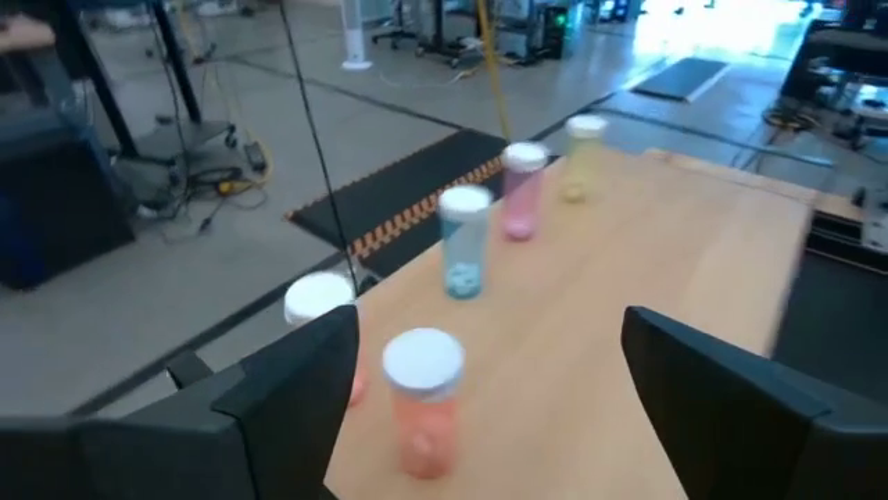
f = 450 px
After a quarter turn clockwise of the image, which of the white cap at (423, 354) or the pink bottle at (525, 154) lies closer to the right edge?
the pink bottle
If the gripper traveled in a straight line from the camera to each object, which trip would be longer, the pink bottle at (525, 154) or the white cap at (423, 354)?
the pink bottle
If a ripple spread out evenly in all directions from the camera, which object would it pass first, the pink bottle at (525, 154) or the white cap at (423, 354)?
the white cap
